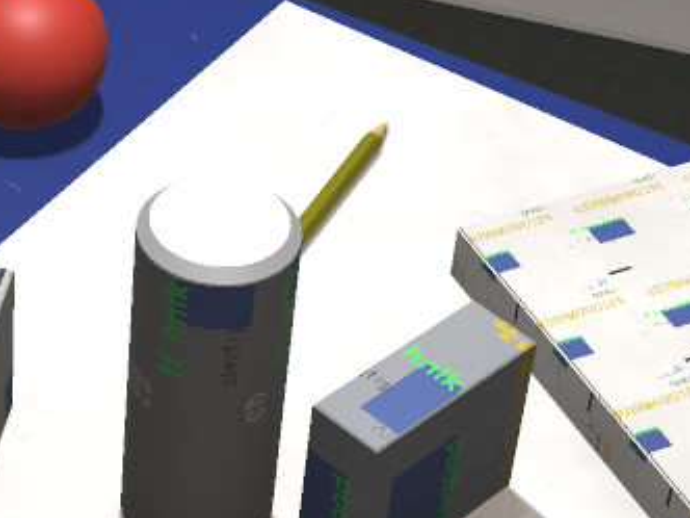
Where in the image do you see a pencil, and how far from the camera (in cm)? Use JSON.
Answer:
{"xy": [341, 182], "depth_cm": 106.6}

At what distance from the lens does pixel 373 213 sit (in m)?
1.07

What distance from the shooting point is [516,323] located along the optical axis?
1.00m

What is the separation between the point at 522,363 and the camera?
2.988ft

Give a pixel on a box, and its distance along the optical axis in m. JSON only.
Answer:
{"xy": [412, 446], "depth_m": 0.880}

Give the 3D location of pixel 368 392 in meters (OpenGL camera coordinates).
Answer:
(0.008, -0.044, -0.884)

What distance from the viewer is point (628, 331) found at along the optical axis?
990 mm

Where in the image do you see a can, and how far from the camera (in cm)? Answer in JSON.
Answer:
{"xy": [208, 365], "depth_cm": 84.9}

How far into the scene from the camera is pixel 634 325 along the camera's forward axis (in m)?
0.99

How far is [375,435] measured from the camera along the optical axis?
86.8cm

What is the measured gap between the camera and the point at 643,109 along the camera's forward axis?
8.747 feet

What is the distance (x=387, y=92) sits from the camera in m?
1.13
